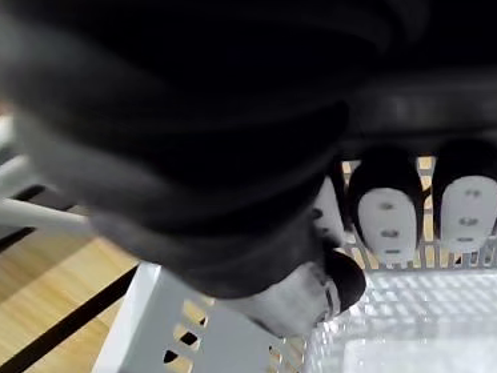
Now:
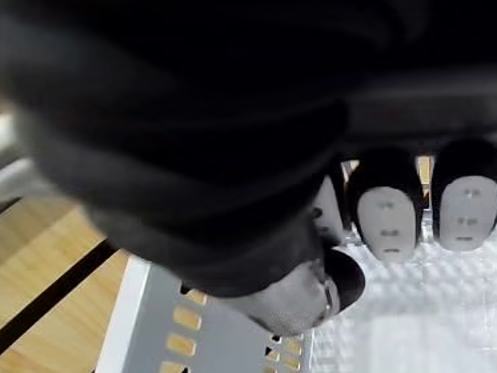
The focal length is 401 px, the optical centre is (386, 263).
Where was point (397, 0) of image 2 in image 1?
on the gripper
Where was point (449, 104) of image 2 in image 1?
on the gripper
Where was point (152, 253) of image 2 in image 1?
on the gripper
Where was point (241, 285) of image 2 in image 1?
on the gripper
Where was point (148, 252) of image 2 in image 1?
on the gripper
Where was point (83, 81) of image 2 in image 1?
on the gripper
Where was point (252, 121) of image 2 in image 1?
on the gripper
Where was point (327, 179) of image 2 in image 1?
on the gripper
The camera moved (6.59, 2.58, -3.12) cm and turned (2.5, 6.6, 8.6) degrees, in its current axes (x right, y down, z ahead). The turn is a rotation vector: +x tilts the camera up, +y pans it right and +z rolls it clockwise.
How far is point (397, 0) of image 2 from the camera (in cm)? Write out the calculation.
Match in image 1: it moves with the camera, so can't triangulate
Estimated depth ≈ 5.3 cm
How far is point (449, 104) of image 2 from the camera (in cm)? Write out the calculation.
Match in image 1: it moves with the camera, so can't triangulate
Estimated depth ≈ 6.7 cm
